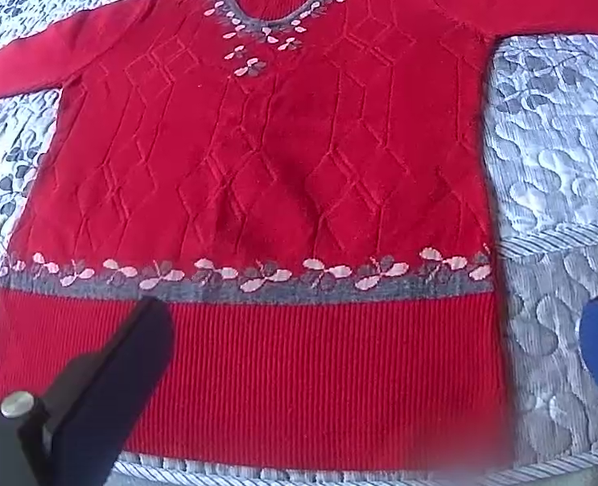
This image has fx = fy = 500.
**Question:** Of pixel x=207, y=76 and pixel x=584, y=125, which has the smaller depth? Format: JSON
**Answer:** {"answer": "pixel x=584, y=125"}

**Question:** Tell me how far it is between pixel x=332, y=421 and pixel x=471, y=426. Report lengths in millimetres. Format: JSON
**Answer:** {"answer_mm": 84}

**Question:** How much distance separates the camera from pixel x=332, y=421? Report lengths in millimetres. Format: JSON
**Answer:** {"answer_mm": 294}

**Question:** Judging from the image, how far is pixel x=584, y=125 from pixel x=418, y=104? Report lengths in millimetres. Format: JSON
**Answer:** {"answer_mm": 144}

**Question:** what is distance between pixel x=214, y=212 and pixel x=207, y=76
Report lengths in millimetres. Format: JSON
**Answer:** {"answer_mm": 170}

**Question:** What's the range from the camera to pixel x=268, y=381? Report lengths in millimetres. Format: JSON
**Answer:** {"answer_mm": 312}

**Question:** Let me know the depth of pixel x=214, y=212. Report lengths in millimetres. Format: JSON
**Answer:** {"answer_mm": 376}

